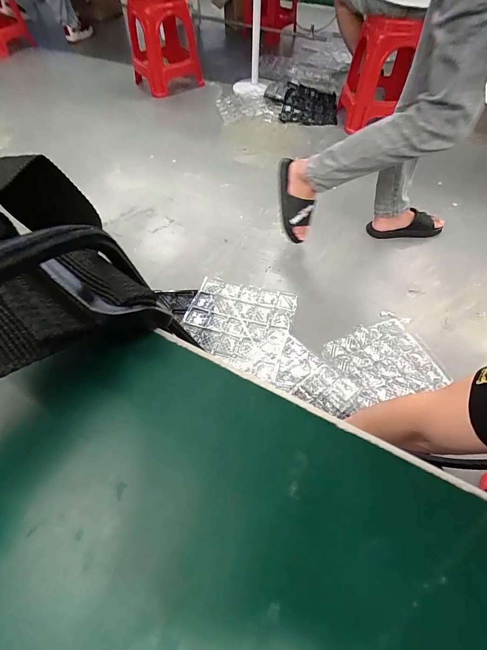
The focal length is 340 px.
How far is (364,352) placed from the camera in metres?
0.928

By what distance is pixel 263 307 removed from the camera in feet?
3.345

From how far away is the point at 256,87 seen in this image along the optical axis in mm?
2027

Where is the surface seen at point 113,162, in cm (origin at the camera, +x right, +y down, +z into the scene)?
(-65.3, -81.4, 168.9)

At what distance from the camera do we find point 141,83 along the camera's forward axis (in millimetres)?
2214

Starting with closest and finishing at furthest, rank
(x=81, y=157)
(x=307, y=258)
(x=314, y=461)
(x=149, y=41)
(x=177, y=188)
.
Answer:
1. (x=314, y=461)
2. (x=307, y=258)
3. (x=177, y=188)
4. (x=81, y=157)
5. (x=149, y=41)

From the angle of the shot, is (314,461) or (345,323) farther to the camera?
(345,323)

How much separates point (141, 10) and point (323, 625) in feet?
8.606

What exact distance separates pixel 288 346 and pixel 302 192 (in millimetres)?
510

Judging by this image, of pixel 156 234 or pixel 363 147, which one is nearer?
pixel 363 147

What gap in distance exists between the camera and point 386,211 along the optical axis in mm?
1153

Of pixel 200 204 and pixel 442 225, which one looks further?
pixel 200 204

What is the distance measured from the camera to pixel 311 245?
1174 millimetres

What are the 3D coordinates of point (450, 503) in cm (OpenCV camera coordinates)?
(4.4, 3.8, 7.2)

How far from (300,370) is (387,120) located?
0.637 meters

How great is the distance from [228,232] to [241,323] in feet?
1.440

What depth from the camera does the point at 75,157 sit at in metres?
1.697

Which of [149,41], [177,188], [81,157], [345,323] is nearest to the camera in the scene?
[345,323]

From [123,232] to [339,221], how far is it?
0.827 metres

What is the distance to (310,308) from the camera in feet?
3.383

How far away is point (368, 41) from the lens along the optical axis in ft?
4.919

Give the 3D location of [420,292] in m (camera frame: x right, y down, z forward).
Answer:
(0.558, -0.103, 1.061)

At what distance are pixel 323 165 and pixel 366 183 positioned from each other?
409 mm
